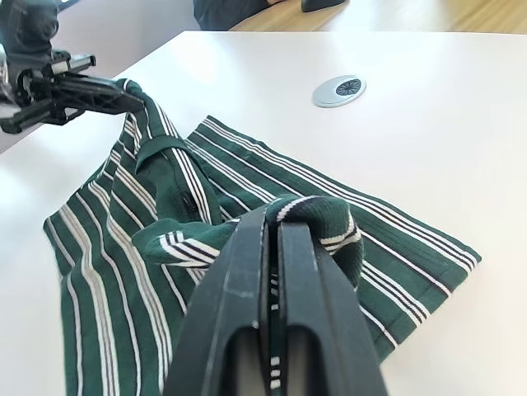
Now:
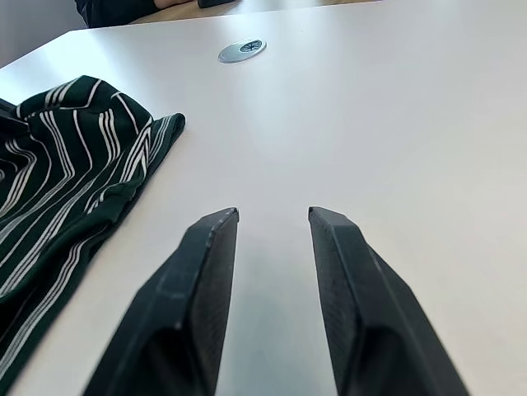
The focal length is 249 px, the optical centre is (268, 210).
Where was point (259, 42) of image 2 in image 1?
[358, 82]
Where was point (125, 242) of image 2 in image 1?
hidden
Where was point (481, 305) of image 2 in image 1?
out of view
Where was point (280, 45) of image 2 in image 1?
[381, 90]
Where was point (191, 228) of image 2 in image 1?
on the gripper
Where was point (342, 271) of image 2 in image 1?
on the gripper
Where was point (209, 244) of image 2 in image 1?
on the gripper
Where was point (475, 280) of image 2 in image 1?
out of view
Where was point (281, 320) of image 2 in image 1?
out of view
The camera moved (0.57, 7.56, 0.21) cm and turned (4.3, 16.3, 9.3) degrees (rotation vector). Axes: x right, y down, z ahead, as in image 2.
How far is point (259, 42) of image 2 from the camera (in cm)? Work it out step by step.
In image 1: (358, 82)
Lens distortion: small
With the camera's turn undone = (358, 82) rotated by (-4.3, -16.3, -9.3) degrees = (264, 104)
Parallax in y = 104 - 42 = 62 px
Pixels from centre = 104 - 210 = -106 px
Depth = (focal length * move down - pixels from centre * move ahead) / parallax = (249 * 7.56 - (-106) * 0.21) / 62 = (1882.44 - (-22.26)) / 62 = 1904.7 / 62 = 30.7 cm
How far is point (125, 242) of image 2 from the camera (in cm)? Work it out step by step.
In image 1: hidden, so can't triangulate
Estimated depth: about 15.8 cm
